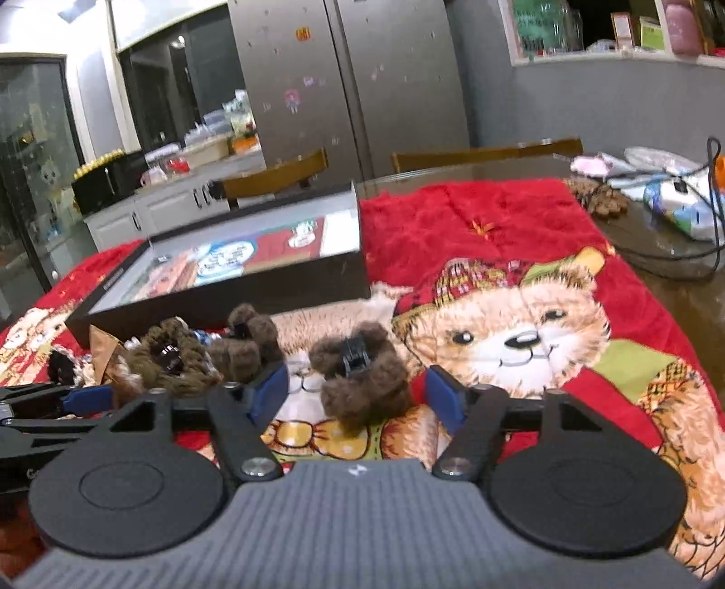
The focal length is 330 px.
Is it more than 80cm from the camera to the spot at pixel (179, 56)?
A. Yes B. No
A
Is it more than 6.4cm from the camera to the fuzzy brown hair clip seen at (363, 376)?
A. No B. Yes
B
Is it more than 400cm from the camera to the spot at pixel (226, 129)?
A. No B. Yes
A
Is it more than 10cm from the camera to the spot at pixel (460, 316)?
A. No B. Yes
B
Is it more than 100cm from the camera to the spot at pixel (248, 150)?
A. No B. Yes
B
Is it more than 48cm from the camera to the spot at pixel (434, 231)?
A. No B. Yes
A
